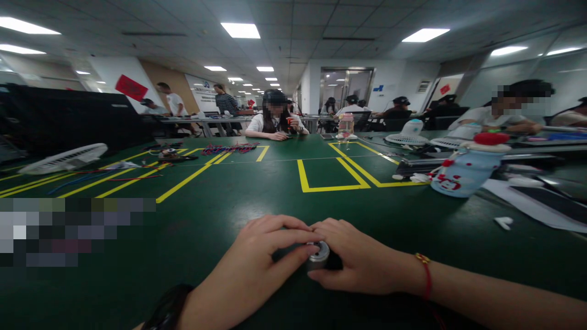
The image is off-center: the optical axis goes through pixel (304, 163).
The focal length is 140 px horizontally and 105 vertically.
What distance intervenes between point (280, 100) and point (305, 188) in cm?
100.2

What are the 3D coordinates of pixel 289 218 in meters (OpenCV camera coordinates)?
(-0.019, 0.095, 0.185)

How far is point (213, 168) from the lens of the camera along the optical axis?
21.77 inches

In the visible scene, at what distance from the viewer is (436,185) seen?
36.8 cm

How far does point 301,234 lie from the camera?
0.166 m

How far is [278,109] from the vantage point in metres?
1.267

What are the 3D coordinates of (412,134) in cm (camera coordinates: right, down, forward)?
(61.0, -21.7, 79.5)

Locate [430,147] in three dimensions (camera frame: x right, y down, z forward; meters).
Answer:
(0.590, -0.101, 0.660)

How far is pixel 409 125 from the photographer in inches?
31.84

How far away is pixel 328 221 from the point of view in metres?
0.243

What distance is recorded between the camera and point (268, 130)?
117.5 centimetres

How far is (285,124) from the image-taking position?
1233mm

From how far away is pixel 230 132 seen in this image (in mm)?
3909
